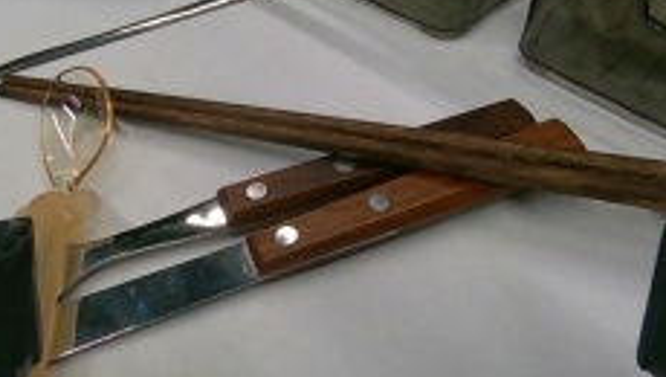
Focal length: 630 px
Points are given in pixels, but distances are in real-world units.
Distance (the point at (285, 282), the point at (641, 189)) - 0.09 m.
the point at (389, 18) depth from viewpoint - 0.25 m.
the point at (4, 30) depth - 0.25 m.
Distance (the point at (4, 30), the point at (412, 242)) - 0.19 m.
